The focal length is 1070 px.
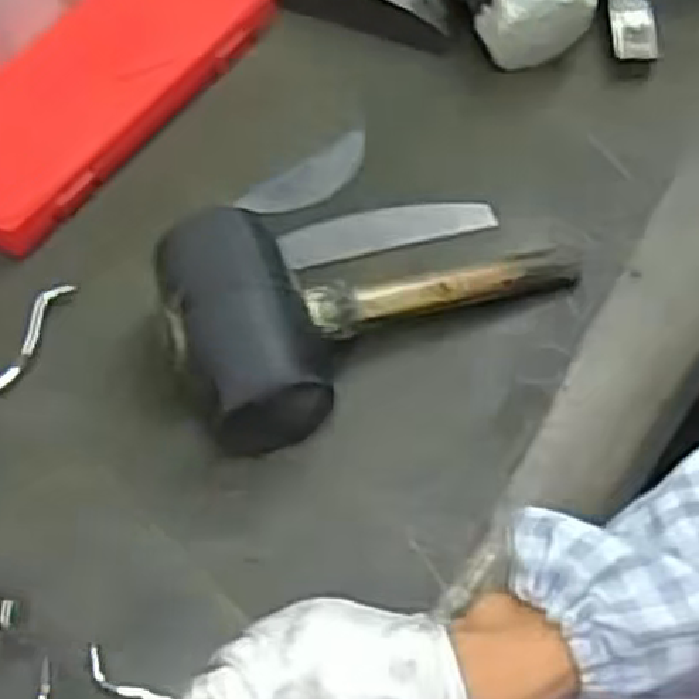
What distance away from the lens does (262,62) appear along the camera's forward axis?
698mm

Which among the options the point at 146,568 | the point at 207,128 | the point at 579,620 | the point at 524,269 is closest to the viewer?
the point at 579,620

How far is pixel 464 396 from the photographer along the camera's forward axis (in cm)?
57.9

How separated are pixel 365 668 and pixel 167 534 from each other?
0.142 m

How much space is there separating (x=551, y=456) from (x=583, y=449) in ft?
0.064

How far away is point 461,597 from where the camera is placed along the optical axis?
1.714 feet

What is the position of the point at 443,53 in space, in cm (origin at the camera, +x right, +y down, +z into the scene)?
(6.3, -19.7, 72.3)

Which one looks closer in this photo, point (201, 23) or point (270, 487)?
point (270, 487)

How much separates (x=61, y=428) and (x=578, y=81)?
401 mm

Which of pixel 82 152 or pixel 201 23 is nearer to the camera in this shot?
pixel 82 152

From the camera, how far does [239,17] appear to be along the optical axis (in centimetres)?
70.9

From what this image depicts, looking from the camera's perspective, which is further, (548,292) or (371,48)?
(371,48)

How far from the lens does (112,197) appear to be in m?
0.640

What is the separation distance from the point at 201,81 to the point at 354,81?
10.1 cm

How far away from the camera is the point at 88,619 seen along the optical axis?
1.610 ft

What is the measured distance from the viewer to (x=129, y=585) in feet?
1.643

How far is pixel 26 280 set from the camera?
1.971 ft

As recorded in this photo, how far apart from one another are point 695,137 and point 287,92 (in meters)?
0.264

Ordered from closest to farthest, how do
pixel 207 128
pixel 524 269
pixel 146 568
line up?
pixel 146 568, pixel 524 269, pixel 207 128

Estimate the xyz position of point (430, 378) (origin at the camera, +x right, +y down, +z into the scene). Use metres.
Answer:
(0.044, 0.016, 0.583)

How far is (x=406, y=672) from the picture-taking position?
16.51 inches

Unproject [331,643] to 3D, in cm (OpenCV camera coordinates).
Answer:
(-0.7, 11.9, 42.8)

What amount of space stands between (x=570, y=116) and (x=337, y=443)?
29.1cm
